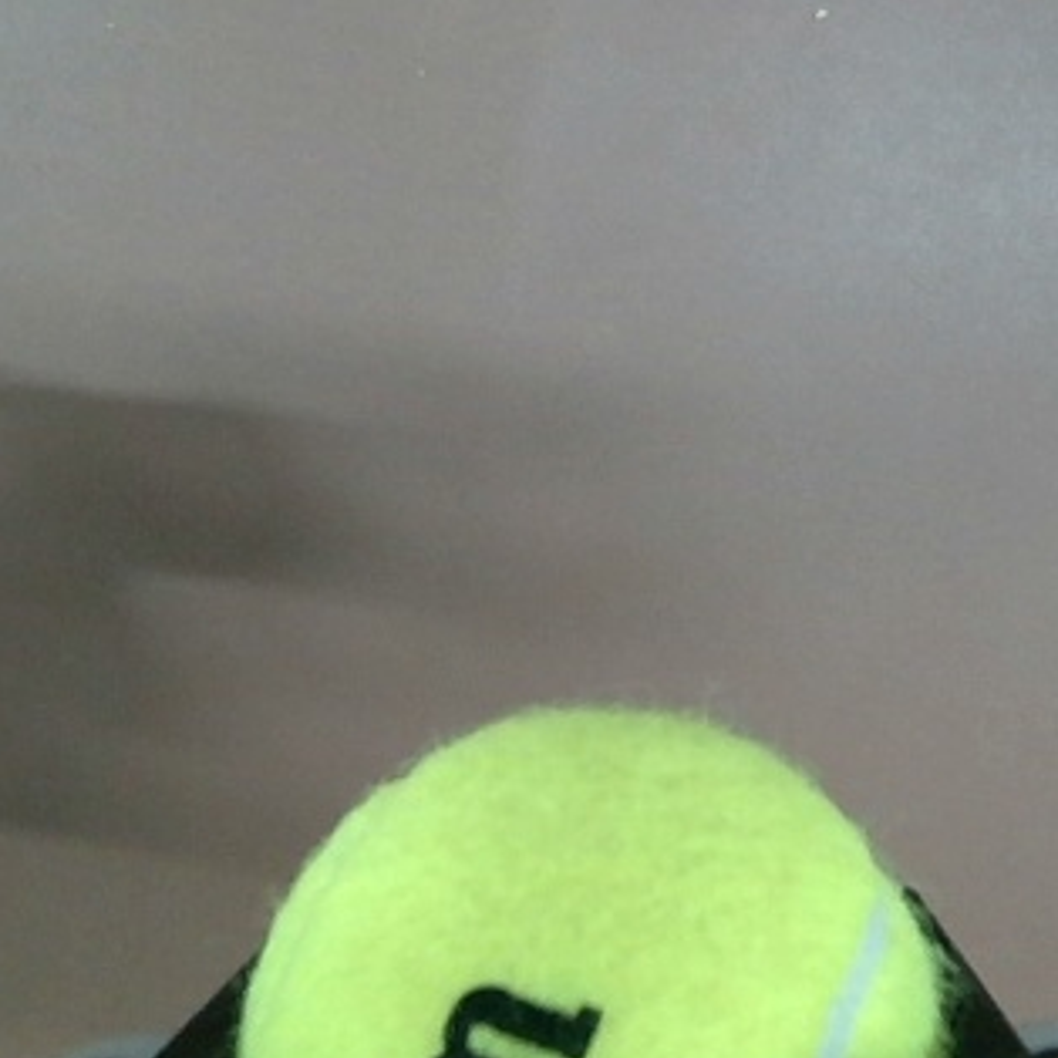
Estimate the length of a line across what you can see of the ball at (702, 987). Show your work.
Physical size: about 6.3 cm
Endpoints: (247, 987), (951, 987)
Size in the image = 951 - 247 = 704 px
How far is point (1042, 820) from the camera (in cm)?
59.3
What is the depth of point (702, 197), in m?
0.554
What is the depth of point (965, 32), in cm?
54.0
